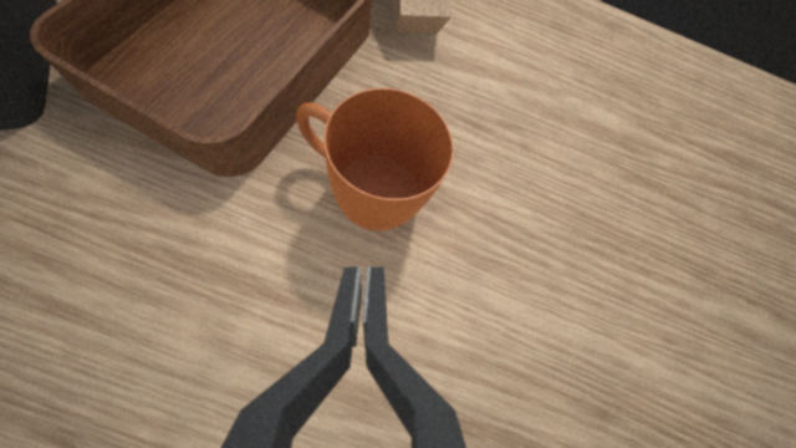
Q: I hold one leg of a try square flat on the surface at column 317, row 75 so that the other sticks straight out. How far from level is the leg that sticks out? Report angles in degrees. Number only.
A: 0
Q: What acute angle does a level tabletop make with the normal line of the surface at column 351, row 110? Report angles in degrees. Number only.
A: 1
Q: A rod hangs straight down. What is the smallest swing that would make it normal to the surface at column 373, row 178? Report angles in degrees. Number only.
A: 0
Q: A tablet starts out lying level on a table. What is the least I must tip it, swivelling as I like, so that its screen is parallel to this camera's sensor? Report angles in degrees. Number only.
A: 22
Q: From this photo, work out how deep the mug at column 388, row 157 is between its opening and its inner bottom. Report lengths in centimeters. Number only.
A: 8.1
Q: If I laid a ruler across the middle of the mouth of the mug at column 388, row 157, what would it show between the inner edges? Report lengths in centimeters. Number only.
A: 8.9
